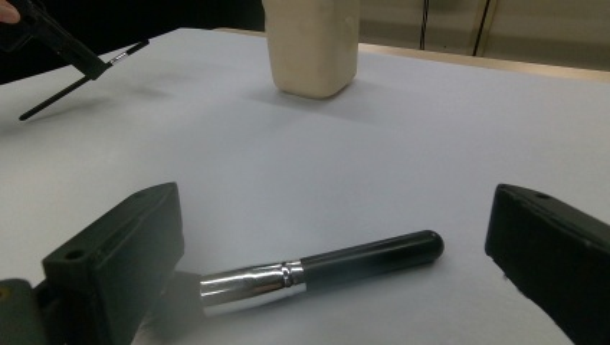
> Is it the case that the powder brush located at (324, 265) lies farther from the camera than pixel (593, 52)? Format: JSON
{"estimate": false}
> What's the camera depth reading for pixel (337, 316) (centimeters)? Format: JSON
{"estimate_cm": 15.5}
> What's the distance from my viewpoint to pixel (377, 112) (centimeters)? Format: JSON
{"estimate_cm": 31.5}
